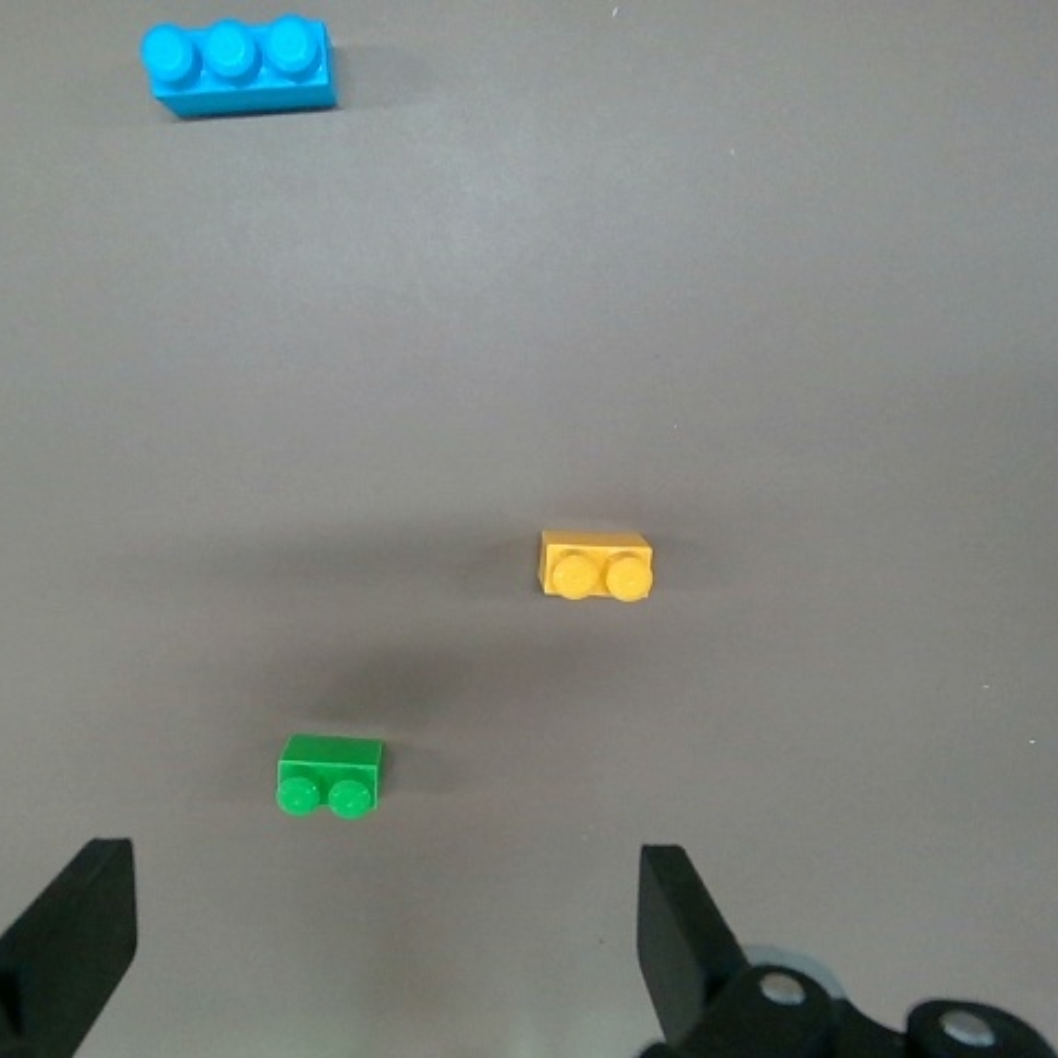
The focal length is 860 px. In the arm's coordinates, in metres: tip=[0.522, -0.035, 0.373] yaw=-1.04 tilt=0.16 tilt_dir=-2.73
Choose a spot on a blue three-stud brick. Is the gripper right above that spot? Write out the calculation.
Blue three-stud brick: at (230, 67)
Spot straight below the gripper: (439, 489)
Error right in the picture ≈ -0.100 m
Error up in the picture ≈ 0.230 m
Picture right, in the arm's axes = (cos(yaw), sin(yaw)) = (cos(-1.04), sin(-1.04)) = (0.506, -0.862)
Picture up, in the arm's axes = (-sin(yaw), cos(yaw)) = (0.862, 0.506)
Move = error right * picture right + error up * picture up = -0.100 * (0.506, -0.862) + 0.230 * (0.862, 0.506) = (0.148, 0.203) m
Goal = tip + move = (0.522, -0.035) + (0.148, 0.203) = (0.670, 0.168) m
Distance to move = sqrt(0.148^2 + 0.203^2) = 0.251 m
Lined up (within 0.02 m)? 0.251 >= 0.02, so no
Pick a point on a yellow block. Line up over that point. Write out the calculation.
Yellow block: at (583, 563)
Spot straight below the gripper: (439, 489)
Error right in the picture ≈ 0.083 m
Error up in the picture ≈ -0.036 m
Picture right, in the arm's axes = (cos(yaw), sin(yaw)) = (cos(-1.04), sin(-1.04)) = (0.506, -0.862)
Picture up, in the arm's axes = (-sin(yaw), cos(yaw)) = (0.862, 0.506)
Move = error right * picture right + error up * picture up = 0.083 * (0.506, -0.862) + (-0.036) * (0.862, 0.506) = (0.011, -0.090) m
Goal = tip + move = (0.522, -0.035) + (0.011, -0.090) = (0.533, -0.125) m
Distance to move = sqrt(0.011^2 + (-0.090)^2) = 0.091 m
Lined up to begin with (within 0.02 m)? 0.091 >= 0.02, so no
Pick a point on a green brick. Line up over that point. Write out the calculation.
Green brick: at (322, 770)
Spot straight below the gripper: (439, 489)
Error right in the picture ≈ -0.075 m
Error up in the picture ≈ -0.168 m
Picture right, in the arm's axes = (cos(yaw), sin(yaw)) = (cos(-1.04), sin(-1.04)) = (0.506, -0.862)
Picture up, in the arm's axes = (-sin(yaw), cos(yaw)) = (0.862, 0.506)
Move = error right * picture right + error up * picture up = -0.075 * (0.506, -0.862) + (-0.168) * (0.862, 0.506) = (-0.183, -0.020) m
Goal = tip + move = (0.522, -0.035) + (-0.183, -0.020) = (0.339, -0.055) m
Distance to move = sqrt((-0.183)^2 + (-0.020)^2) = 0.184 m
Lined up to begin with (within 0.02 m)? 0.184 >= 0.02, so no
